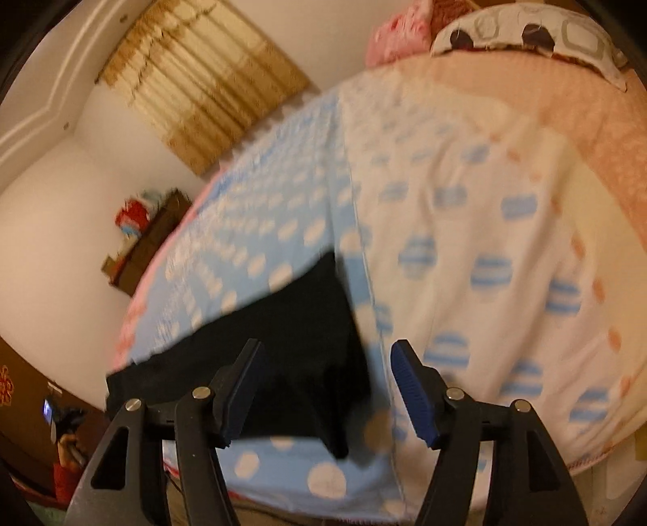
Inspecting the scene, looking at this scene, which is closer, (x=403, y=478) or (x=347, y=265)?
(x=403, y=478)

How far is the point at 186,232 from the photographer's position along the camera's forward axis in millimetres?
838

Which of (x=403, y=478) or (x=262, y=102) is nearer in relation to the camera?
(x=403, y=478)

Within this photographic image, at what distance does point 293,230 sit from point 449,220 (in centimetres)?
18.4

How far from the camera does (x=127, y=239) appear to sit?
76.29 inches

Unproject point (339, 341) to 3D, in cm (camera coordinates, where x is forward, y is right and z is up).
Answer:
(16.5, 0.9, -4.2)

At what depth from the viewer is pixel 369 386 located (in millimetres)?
153

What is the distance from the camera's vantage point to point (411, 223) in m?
0.189

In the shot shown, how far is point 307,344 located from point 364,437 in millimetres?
80

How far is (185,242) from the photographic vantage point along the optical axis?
75.4 centimetres

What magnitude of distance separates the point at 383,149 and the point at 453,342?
0.253 m

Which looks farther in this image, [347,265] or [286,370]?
[347,265]

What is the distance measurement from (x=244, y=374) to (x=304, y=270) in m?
0.151

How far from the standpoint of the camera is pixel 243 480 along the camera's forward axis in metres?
0.164

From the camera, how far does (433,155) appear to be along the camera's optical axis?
21.3cm

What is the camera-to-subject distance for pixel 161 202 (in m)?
2.253

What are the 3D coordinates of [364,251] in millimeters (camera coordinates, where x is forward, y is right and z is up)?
(205, 32, 23)

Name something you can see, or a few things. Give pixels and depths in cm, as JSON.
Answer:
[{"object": "pants", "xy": [291, 336], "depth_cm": 19.7}, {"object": "curtain", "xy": [210, 81], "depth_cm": 156.9}]
